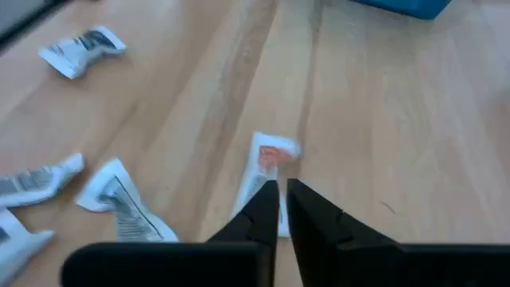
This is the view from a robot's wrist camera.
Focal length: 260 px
Estimate the distance between the fingertips and the white packet at (69,55). Use cm. Roughly is fine. Just the number. 18
How far must I push the gripper forward so the fingertips line up with the thin packet at (29,186)? Use cm. Roughly is fine. Just the number. 2
Which direction and how far sideways to align the fingertips with the thin packet at (29,186)? Use cm. Roughly is fine. Just the number. Count right as positive. -13
How far apart sideways are the gripper tips and the long white strip at (110,194), and in what direction? Use cm. Roughly is fine. Just the number. Count right as positive. -9
how far ahead along the gripper direction is the long white strip at (110,194)
Use cm. Roughly is fine. Just the number. 2
My camera shows the long white strip at (110,194); should I move up or down in this frame to point straight at it? down
